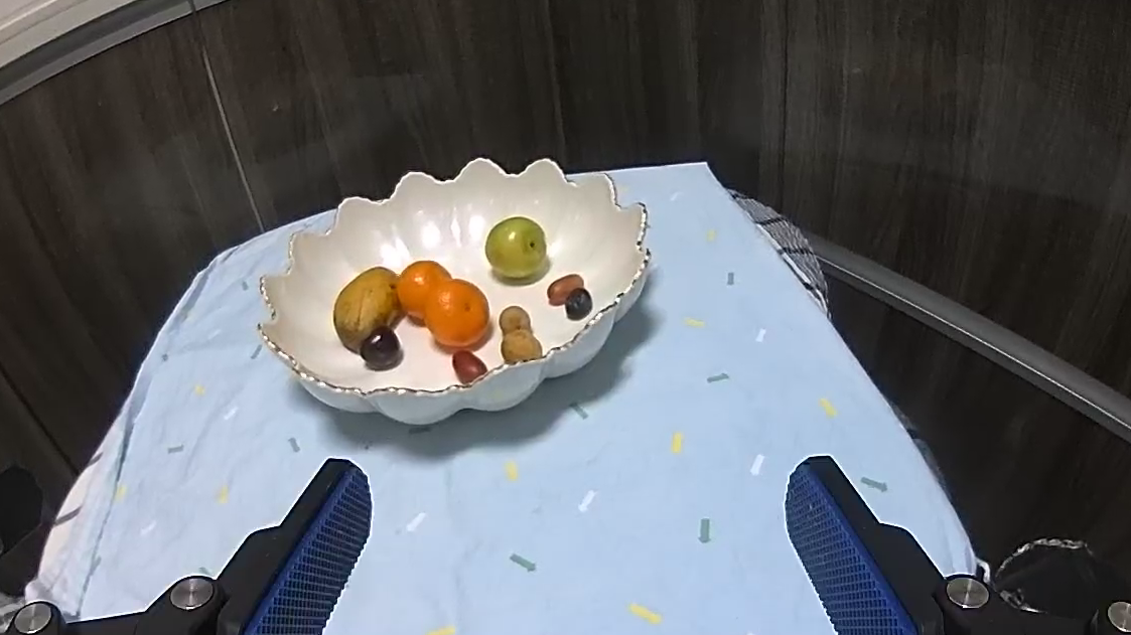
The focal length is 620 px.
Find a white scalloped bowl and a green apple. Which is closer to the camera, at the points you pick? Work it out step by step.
White scalloped bowl: at (430, 221), depth: about 53.5 cm
Green apple: at (515, 249), depth: about 47.1 cm
Compare the depths: 47.1 < 53.5
Answer: green apple
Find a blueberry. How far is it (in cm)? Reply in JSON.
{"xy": [380, 348], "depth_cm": 41.5}
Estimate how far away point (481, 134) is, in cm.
81.1
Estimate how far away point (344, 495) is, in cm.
10.1
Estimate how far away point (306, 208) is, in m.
0.701
